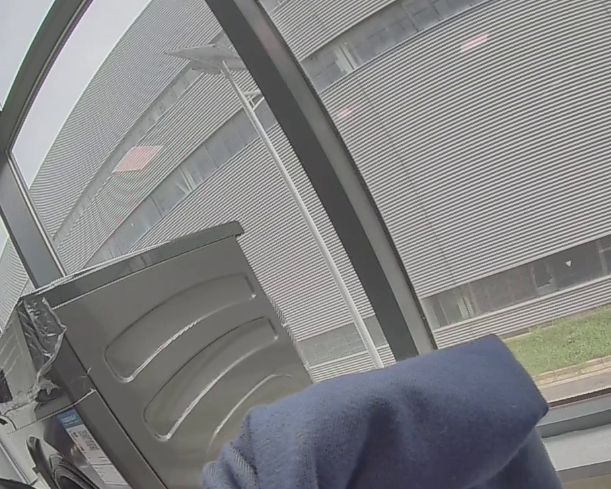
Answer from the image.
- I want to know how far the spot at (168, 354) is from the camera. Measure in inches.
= 15.8
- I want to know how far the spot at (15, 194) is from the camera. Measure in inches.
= 60.3
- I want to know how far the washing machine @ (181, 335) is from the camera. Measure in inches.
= 17.1
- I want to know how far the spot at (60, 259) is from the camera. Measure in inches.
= 61.7
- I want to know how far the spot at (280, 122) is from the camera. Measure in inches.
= 32.2
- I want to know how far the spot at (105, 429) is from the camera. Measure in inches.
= 11.5
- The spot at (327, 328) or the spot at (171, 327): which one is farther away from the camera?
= spot at (327, 328)
